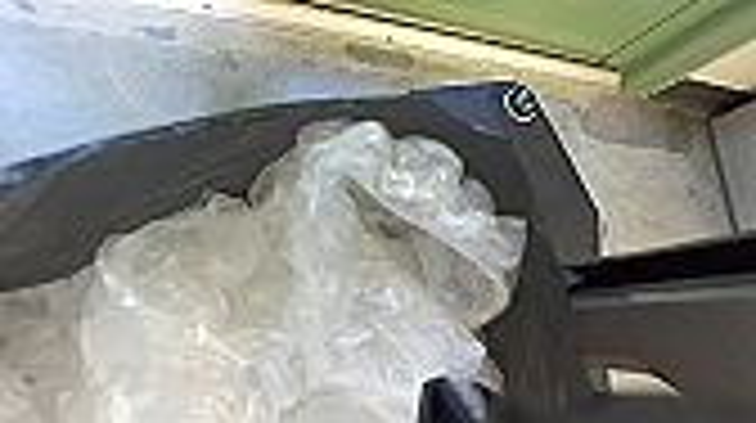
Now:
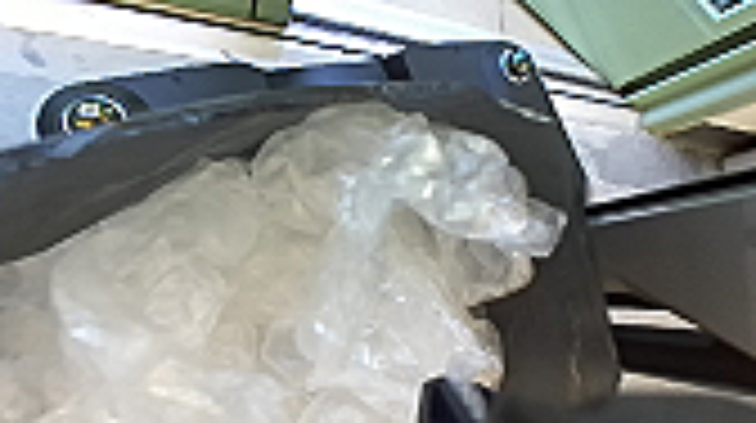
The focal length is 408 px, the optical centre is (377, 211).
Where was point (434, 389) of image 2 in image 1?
on the gripper
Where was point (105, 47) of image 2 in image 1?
[120, 107]
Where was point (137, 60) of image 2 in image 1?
[151, 118]
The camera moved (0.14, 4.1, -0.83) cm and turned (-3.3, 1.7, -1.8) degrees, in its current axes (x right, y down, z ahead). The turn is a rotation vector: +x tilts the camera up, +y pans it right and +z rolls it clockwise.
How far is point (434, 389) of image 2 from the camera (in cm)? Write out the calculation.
In image 1: it moves with the camera, so can't triangulate
Depth ~ 10.9 cm
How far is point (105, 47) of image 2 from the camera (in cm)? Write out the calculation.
In image 1: (120, 107)
Lens distortion: small
Corrected for the turn = (120, 107) rotated by (3.3, -1.7, 1.8) degrees = (102, 71)
Disparity in y = 71 - 47 = 24 px
Pixels from centre = 71 - 211 = -140 px
Depth = (focal length * move down - pixels from centre * move ahead) / disparity = (408 * 4.1 - (-140) * (-0.83)) / 24 = (1672.8 - 116.2) / 24 = 1556.6 / 24 = 64.9 cm
